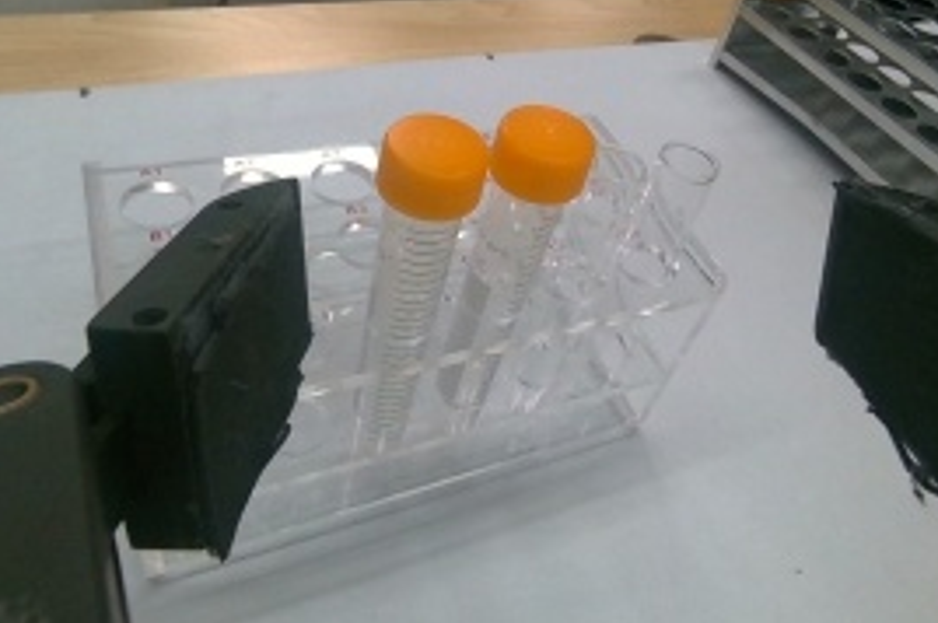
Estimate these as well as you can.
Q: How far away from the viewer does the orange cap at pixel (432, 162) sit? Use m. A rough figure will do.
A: I'd estimate 0.14 meters.
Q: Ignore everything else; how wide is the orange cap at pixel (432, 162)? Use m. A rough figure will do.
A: I'd say 0.02 meters.
